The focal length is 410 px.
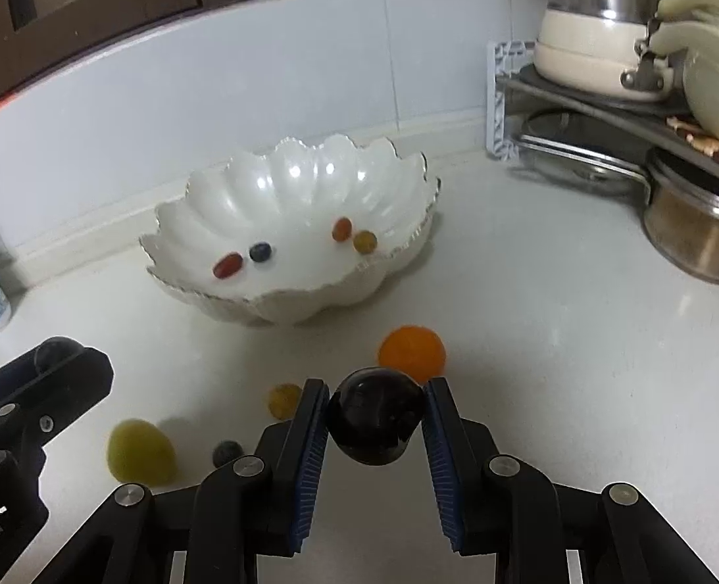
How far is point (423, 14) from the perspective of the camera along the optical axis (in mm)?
418

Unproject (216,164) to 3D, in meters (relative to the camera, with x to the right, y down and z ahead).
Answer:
(-0.180, -0.159, 0.468)

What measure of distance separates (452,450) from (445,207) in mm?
388

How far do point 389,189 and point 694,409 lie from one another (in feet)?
1.15

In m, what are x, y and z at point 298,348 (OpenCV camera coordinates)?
(-0.048, 0.045, 0.315)

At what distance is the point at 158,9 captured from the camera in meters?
0.37

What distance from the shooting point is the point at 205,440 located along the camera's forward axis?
0.26 m

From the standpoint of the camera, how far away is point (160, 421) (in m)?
0.27

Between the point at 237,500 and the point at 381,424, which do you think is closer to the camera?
the point at 237,500

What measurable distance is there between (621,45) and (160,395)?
53.2 cm

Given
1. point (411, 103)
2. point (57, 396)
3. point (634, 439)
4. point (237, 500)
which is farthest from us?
point (411, 103)

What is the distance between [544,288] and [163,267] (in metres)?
0.34

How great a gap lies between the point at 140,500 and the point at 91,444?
0.27m

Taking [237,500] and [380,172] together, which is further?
[380,172]

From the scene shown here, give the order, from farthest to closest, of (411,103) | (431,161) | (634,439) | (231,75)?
1. (431,161)
2. (411,103)
3. (231,75)
4. (634,439)

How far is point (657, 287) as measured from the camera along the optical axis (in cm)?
30.5

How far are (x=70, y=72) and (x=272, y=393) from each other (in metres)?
0.43

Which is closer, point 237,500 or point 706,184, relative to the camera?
point 237,500

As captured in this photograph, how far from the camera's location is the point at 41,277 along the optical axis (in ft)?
1.47

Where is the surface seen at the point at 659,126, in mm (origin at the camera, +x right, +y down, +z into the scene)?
(281, -154, 280)

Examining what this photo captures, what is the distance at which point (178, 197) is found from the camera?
467mm

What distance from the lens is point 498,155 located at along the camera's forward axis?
513 millimetres

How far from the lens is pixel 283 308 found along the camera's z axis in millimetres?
276
